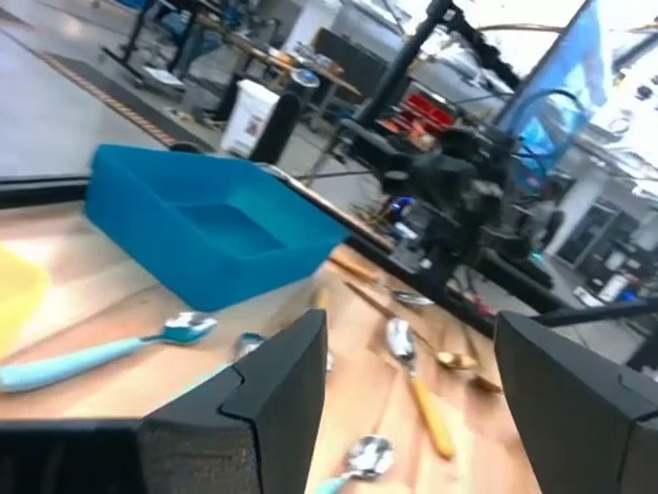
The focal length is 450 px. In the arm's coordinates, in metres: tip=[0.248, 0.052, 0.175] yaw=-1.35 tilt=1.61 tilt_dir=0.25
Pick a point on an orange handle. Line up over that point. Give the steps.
Orange handle: pixel (440, 437)
Where the gripper would land: below the picture
Error right in the picture ~ 0.169 m
Error up in the picture ~ 0.246 m
Picture right, in the arm's axes = (cos(yaw), sin(yaw)) = (cos(-1.35), sin(-1.35)) = (0.219, -0.976)
Picture up, in the arm's axes = (-sin(yaw), cos(yaw)) = (0.976, 0.219)
Move = error right * picture right + error up * picture up = 0.169 * (0.219, -0.976) + 0.246 * (0.976, 0.219) = (0.277, -0.111) m
Target = tip + move = (0.248, 0.052) + (0.277, -0.111) = (0.525, -0.059) m
Distance to move = sqrt(0.277**2 + (-0.111)**2) = 0.298 m
Already lined up (within 0.02 m)? 0.298 >= 0.02, so no
